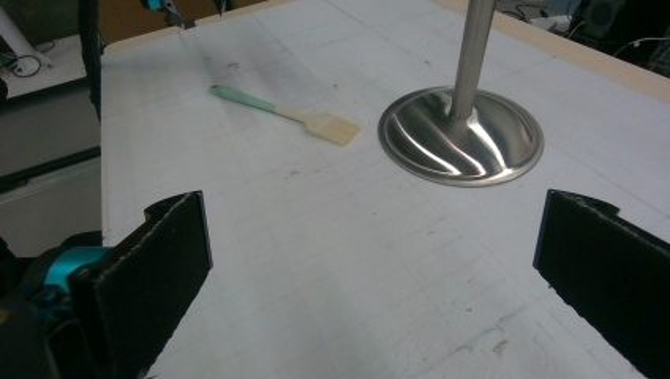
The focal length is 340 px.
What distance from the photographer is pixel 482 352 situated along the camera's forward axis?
191 mm

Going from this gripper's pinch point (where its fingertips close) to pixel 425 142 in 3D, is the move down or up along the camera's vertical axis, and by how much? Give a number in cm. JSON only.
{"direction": "up", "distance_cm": 4.7}

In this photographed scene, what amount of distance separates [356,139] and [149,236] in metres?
0.274

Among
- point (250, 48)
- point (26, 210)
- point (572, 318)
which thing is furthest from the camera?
point (26, 210)

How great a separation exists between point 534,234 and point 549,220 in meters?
0.177

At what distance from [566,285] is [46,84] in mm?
2271

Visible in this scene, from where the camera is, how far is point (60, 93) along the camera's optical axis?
1765 millimetres

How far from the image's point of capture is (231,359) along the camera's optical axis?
0.661 feet

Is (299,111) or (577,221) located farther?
(299,111)

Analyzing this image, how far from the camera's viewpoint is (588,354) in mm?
185

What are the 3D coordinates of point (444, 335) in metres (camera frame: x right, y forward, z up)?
(0.064, 0.199, -0.086)

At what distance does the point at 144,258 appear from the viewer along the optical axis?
0.064 metres

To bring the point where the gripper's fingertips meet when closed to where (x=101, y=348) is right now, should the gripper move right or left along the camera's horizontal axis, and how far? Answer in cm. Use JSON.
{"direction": "left", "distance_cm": 4.6}

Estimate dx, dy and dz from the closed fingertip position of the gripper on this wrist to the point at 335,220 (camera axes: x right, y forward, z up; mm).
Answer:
(-8, 152, -18)

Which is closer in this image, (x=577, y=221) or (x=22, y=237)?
(x=577, y=221)

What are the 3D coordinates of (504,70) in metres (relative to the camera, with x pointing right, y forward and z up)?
(0.193, 0.389, 0.135)

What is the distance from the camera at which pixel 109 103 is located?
42.1 centimetres

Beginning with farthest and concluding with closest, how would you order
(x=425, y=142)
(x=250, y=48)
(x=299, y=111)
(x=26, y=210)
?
(x=26, y=210) > (x=250, y=48) > (x=299, y=111) > (x=425, y=142)

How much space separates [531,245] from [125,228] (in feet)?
1.013

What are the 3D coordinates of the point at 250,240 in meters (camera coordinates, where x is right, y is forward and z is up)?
(-0.064, 0.259, -0.039)

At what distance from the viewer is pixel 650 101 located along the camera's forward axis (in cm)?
32.8

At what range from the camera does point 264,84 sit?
0.416 meters

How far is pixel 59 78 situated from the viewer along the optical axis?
1736 mm

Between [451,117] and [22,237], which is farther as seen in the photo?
[22,237]

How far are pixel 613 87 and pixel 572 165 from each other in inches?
5.52

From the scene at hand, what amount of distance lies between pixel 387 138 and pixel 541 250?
23.9 cm

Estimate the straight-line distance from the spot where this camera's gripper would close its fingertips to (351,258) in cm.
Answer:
13.5
